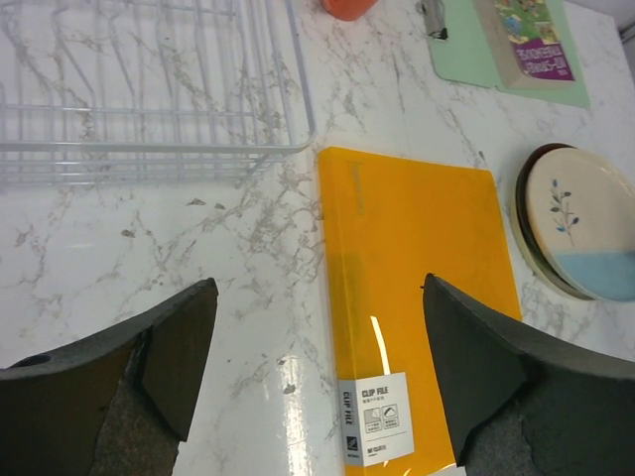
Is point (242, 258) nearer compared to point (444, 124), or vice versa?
point (242, 258)

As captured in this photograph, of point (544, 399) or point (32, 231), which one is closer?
point (544, 399)

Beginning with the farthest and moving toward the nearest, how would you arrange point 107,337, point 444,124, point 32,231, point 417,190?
point 444,124
point 417,190
point 32,231
point 107,337

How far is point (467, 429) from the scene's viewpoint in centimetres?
10.2

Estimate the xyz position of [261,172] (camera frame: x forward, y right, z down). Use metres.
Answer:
(0.376, -0.060, -0.065)

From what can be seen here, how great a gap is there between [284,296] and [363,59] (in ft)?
0.981

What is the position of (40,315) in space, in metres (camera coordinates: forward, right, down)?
(0.282, -0.208, 0.056)

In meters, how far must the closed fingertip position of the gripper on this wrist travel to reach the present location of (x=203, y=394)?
0.213

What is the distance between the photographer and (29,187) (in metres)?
0.299

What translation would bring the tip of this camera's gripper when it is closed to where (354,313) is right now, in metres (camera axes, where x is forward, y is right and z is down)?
(0.206, 0.030, 0.049)

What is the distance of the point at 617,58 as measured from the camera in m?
0.691

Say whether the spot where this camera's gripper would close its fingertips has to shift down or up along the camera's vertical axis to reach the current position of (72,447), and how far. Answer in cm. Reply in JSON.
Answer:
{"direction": "down", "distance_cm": 1.7}

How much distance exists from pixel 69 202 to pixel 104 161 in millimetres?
66

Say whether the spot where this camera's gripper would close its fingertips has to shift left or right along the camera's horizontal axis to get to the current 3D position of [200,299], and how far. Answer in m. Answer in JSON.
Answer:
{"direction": "left", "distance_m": 0.039}

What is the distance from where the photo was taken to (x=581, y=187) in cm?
49.3

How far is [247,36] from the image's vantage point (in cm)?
40.8

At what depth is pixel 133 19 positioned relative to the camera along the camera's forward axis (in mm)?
365

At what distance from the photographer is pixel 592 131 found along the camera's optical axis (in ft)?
1.978

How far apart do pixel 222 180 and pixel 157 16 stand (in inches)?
7.02

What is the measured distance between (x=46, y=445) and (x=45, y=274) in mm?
281

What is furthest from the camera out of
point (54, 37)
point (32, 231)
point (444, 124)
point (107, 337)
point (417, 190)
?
point (444, 124)

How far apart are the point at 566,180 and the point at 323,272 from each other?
345 millimetres

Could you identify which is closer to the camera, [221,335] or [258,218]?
[221,335]

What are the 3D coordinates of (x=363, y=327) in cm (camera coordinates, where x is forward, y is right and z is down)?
(35.7, 3.7, 8.1)

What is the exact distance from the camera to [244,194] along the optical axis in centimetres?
36.4

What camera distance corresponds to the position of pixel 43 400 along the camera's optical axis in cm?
5.8
